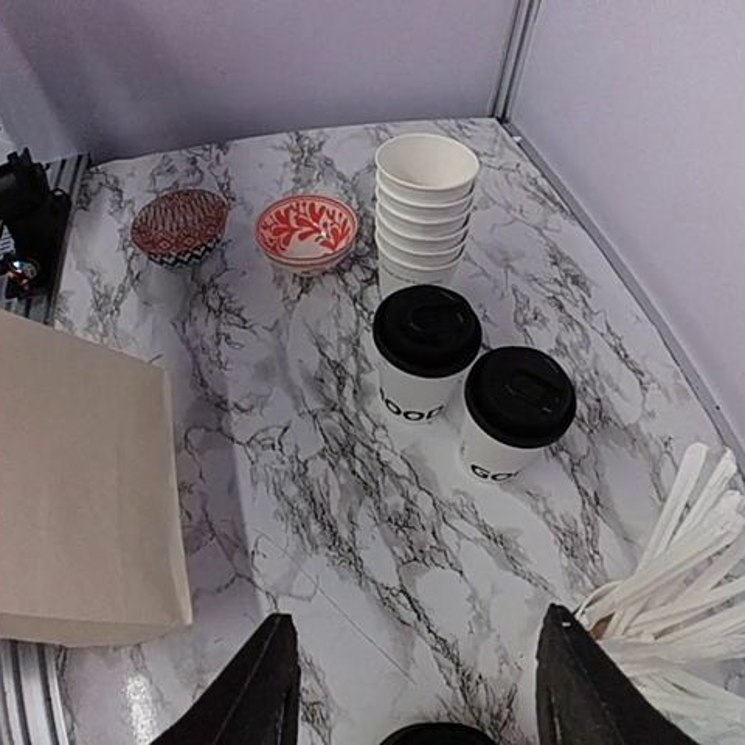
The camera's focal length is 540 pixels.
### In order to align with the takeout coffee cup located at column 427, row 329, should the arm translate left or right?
Easy: right.

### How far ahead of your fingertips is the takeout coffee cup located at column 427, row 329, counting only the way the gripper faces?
Around 32.9 centimetres forward.

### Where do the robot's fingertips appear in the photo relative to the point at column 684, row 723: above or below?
The robot's fingertips appear above the point at column 684, row 723 in the photo.

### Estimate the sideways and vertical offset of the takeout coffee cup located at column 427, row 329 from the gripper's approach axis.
It's 1.2 centimetres right and 6.8 centimetres down.

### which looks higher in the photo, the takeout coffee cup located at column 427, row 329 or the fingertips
The takeout coffee cup located at column 427, row 329 is higher in the photo.

